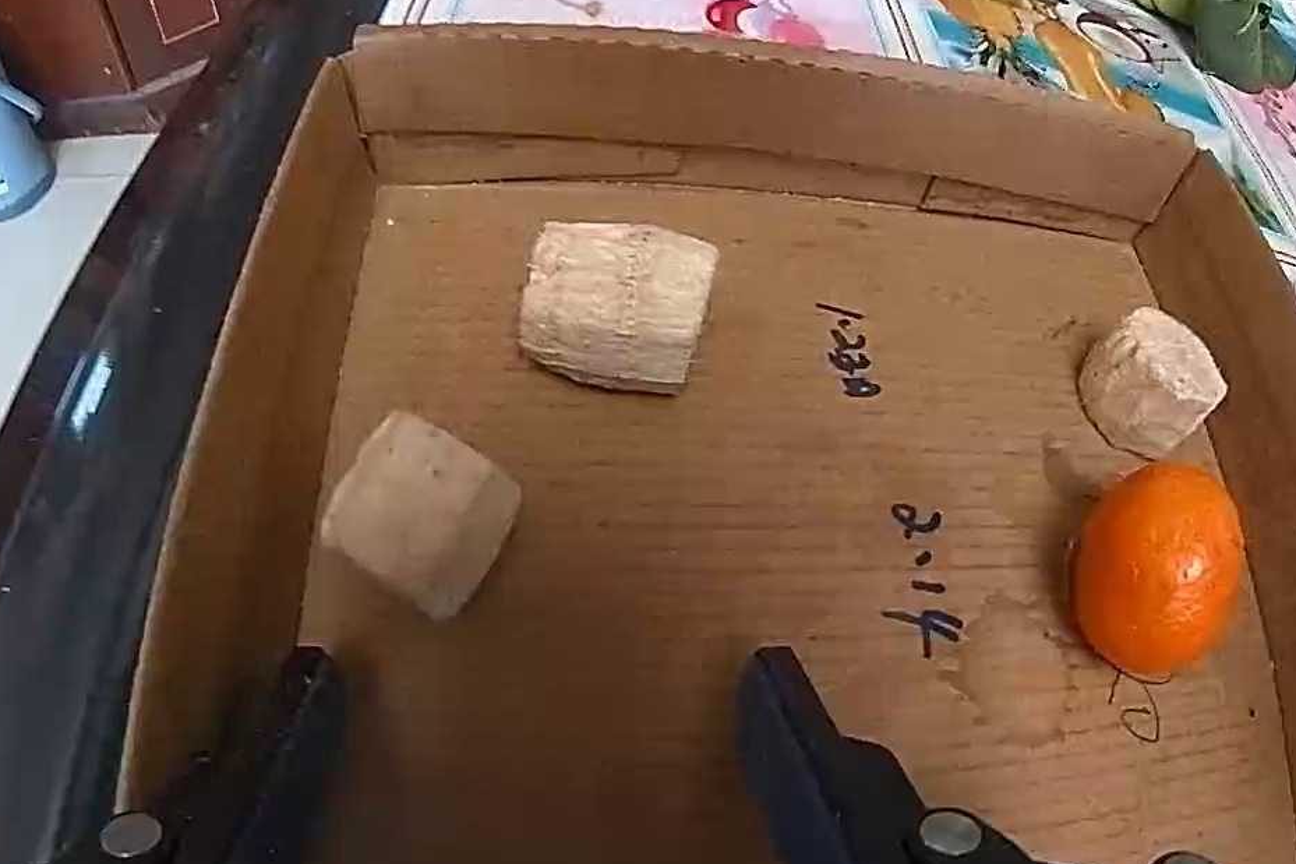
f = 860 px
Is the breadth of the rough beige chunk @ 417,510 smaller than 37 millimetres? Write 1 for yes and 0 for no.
1
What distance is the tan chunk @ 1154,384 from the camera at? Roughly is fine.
14 centimetres.
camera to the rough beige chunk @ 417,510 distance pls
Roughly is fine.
12 centimetres.
